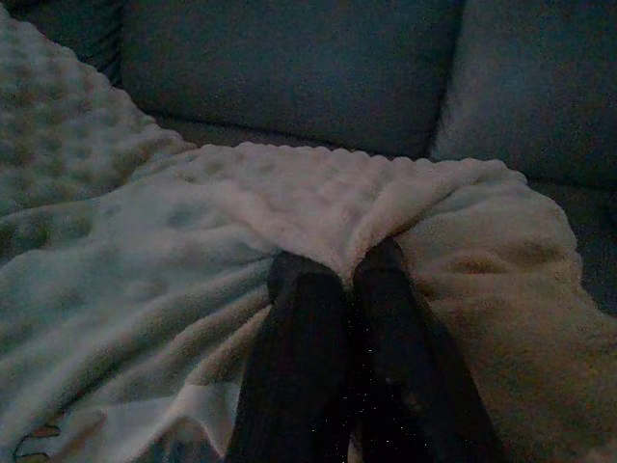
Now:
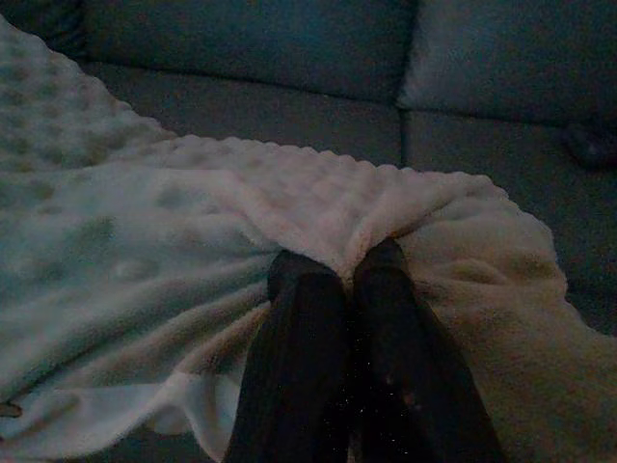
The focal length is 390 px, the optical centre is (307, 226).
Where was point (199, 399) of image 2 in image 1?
moved
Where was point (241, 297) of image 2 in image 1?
moved
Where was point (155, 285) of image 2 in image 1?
moved
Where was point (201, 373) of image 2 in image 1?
moved
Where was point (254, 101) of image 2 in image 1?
hidden
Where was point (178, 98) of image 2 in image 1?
hidden
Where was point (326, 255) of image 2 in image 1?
moved
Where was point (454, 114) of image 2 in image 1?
hidden
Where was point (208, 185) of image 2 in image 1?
moved
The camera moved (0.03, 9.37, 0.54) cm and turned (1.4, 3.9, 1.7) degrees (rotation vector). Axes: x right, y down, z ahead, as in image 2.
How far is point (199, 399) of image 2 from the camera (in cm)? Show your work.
Same point in image 1: it moved, so can't triangulate
Depth by eye ≈ 8.1 cm
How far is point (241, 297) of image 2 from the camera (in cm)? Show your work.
Same point in image 1: it moved, so can't triangulate
Depth by eye ≈ 9.8 cm
